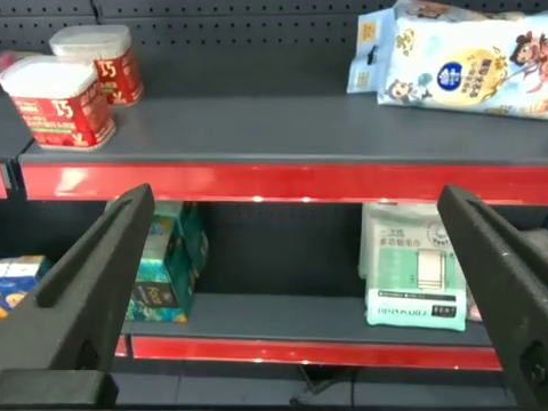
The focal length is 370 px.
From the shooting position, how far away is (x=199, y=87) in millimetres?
529

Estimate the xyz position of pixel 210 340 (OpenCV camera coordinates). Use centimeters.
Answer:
(-11.8, 25.4, 70.2)

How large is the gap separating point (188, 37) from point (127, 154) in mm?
314

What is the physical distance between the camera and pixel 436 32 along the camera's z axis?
40.3 centimetres

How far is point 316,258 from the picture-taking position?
0.820 m

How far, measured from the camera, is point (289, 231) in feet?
2.849

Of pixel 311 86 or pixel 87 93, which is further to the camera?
pixel 311 86

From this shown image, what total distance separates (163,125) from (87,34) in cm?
15.0

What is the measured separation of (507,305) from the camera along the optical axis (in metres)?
0.091

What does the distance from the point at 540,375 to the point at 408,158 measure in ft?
1.097

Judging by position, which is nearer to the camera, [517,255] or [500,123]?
[517,255]

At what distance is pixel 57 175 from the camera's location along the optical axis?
42.7 centimetres

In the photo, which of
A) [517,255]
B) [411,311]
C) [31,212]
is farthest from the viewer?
[31,212]

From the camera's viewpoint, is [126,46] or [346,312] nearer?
[126,46]

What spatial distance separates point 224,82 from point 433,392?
0.965 metres

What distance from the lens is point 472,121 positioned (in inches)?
17.62

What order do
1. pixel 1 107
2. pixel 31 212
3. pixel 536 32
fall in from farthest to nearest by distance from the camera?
pixel 31 212 > pixel 1 107 > pixel 536 32

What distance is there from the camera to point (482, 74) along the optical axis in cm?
42.0

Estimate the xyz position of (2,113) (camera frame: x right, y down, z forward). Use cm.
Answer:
(-36.2, -12.3, 50.1)

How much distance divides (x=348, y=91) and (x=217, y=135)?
190 mm

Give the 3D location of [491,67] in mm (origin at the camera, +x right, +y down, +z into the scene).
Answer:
(236, -149, 412)

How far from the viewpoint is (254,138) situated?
16.84 inches

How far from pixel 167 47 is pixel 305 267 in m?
0.497
